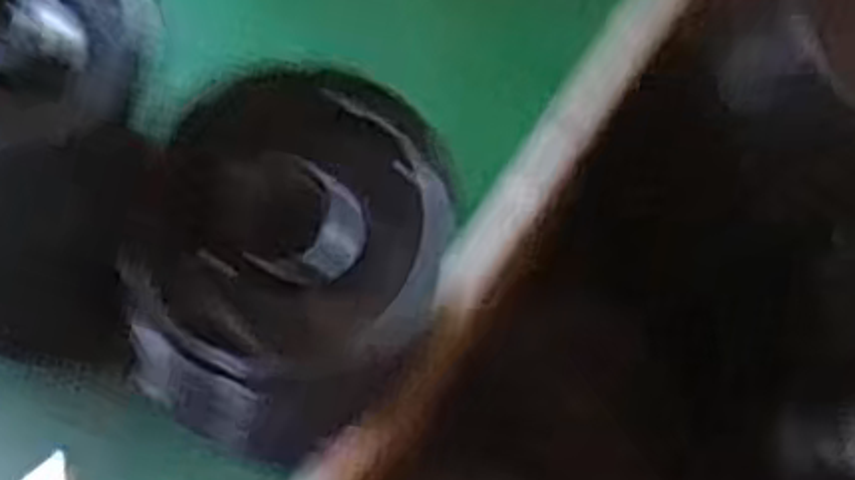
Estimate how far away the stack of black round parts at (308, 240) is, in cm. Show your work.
Edges: (285, 65), (285, 467)
Real size: about 16.1 cm
Size in the image = 467 - 65 = 402 px
Focal length: about 1250 px
Depth = focal length * real size / size in the image = 1250 * 16.1 / 402 = 50.1 cm
